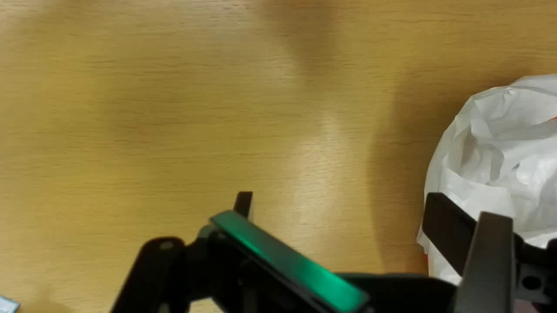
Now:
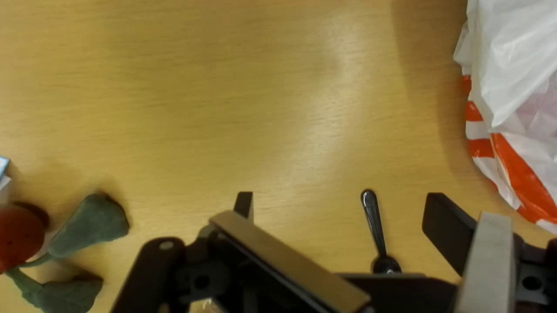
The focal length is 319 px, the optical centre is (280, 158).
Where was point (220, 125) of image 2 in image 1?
hidden
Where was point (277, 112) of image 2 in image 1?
hidden
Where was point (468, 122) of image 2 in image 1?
hidden
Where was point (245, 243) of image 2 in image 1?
on the gripper
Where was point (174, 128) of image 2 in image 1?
hidden
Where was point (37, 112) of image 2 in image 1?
[62, 264]
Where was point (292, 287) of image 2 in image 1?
on the gripper
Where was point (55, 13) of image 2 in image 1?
[100, 189]
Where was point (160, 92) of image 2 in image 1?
hidden
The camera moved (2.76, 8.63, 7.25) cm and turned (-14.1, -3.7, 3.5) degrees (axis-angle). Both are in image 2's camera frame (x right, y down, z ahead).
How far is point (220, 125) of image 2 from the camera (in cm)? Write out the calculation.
In image 1: hidden, so can't triangulate
Estimated depth ≈ 32.4 cm
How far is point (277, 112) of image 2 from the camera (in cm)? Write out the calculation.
In image 1: hidden, so can't triangulate
Estimated depth ≈ 31.9 cm
